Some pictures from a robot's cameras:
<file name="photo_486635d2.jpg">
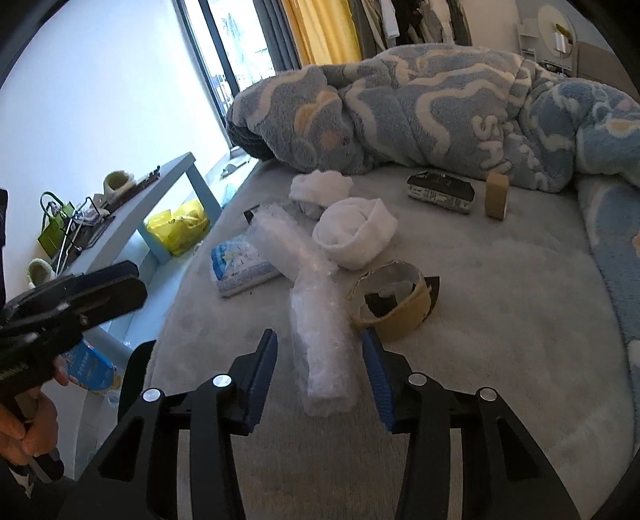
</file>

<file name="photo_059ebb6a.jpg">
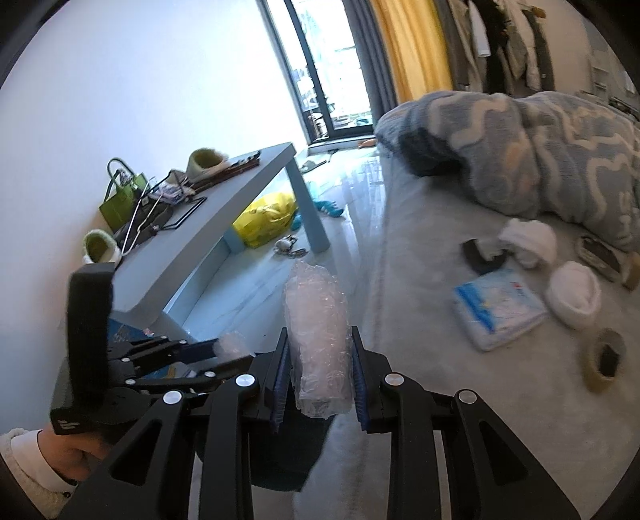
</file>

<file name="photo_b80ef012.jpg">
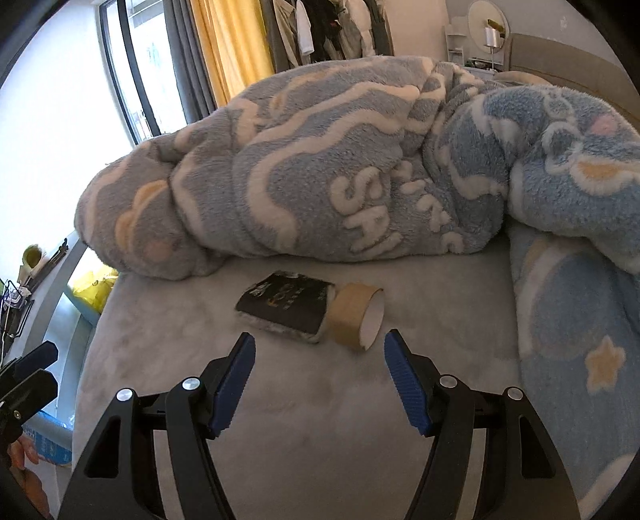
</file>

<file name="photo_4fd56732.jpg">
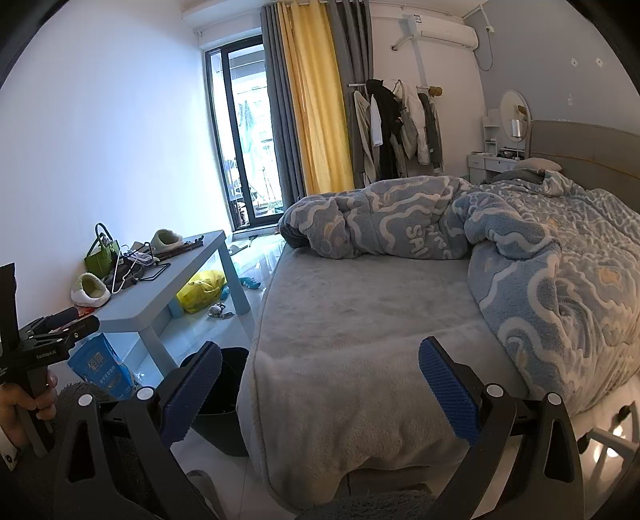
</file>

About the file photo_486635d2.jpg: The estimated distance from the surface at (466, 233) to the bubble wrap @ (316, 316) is 16 cm.
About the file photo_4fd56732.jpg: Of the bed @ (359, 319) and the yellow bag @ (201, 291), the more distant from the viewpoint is the yellow bag.
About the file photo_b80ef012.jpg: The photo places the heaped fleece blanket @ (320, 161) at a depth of 19 cm.
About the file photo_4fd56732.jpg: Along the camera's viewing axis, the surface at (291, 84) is 171 cm out.
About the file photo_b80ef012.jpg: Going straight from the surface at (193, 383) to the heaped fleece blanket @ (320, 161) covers 18 cm.
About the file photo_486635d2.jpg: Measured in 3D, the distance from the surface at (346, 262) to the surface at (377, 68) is 28 cm.
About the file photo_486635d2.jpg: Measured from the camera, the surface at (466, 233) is 19 cm away.
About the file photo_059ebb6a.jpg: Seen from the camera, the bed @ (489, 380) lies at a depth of 12 cm.
